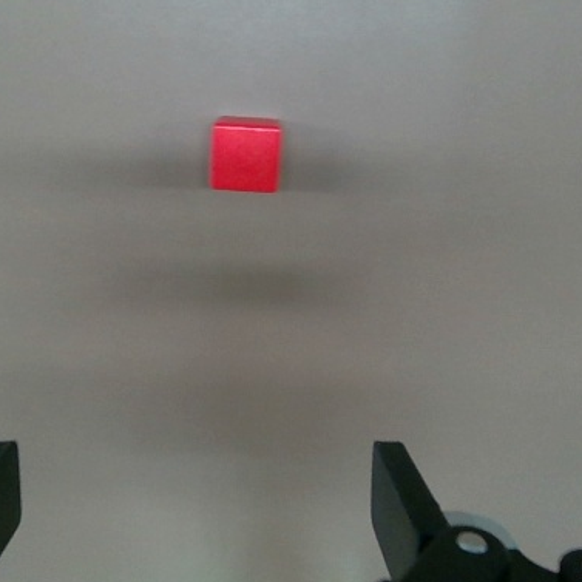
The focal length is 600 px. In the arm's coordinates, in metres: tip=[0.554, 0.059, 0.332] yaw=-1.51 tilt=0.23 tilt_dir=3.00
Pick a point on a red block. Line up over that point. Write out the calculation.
Red block: pixel (246, 153)
Spot straight below the gripper: (237, 191)
Gap right in the picture: about 0.007 m
Gap up in the picture: about 0.029 m
Picture right, in the arm's axes = (cos(yaw), sin(yaw)) = (cos(-1.51), sin(-1.51)) = (0.061, -0.998)
Picture up, in the arm's axes = (-sin(yaw), cos(yaw)) = (0.998, 0.061)
Move = gap right * picture right + gap up * picture up = 0.007 * (0.061, -0.998) + 0.029 * (0.998, 0.061) = (0.029, -0.005) m
New position = tip + move = (0.554, 0.059) + (0.029, -0.005) = (0.583, 0.054) m
Distance to move = sqrt(0.029^2 + (-0.005)^2) = 0.029 m
Lined up before moving (within 0.02 m)? 0.029 >= 0.02, so no
